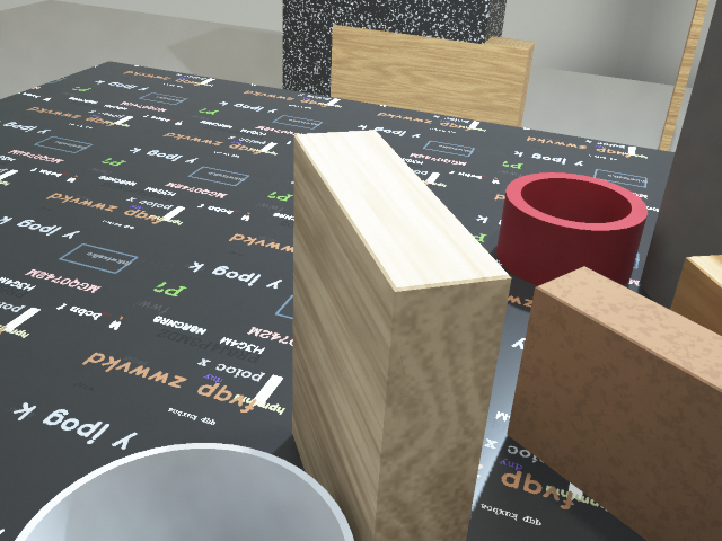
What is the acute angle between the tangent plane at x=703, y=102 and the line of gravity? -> 0°
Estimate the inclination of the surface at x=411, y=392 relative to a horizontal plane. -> 90°
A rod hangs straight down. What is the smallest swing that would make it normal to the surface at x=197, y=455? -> 87°
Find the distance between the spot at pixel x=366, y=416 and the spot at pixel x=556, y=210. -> 38 centimetres
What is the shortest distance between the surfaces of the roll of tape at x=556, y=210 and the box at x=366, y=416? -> 19 centimetres
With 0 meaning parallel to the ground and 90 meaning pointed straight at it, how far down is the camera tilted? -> 30°
